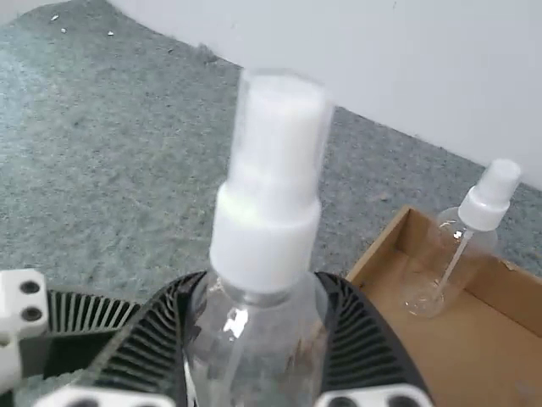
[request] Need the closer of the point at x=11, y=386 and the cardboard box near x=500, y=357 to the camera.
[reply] the point at x=11, y=386
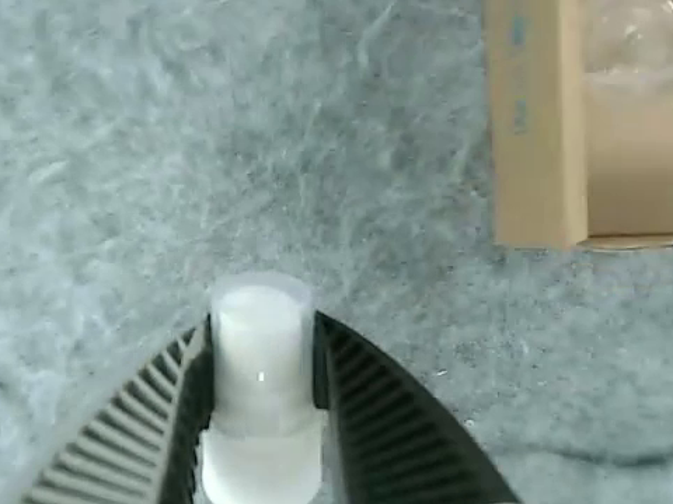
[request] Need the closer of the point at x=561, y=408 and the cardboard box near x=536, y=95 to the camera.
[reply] the cardboard box near x=536, y=95
